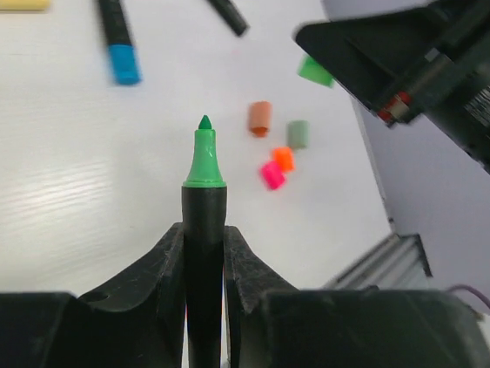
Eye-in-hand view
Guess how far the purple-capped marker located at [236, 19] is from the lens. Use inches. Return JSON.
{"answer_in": 16.9}
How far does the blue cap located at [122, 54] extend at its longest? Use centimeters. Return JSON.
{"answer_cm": 3.5}
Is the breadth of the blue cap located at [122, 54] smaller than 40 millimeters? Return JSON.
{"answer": true}
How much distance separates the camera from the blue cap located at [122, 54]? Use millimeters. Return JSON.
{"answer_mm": 309}
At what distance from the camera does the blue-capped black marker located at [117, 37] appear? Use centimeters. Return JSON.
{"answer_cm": 30.9}
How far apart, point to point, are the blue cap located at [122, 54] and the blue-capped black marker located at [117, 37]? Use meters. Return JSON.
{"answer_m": 0.017}
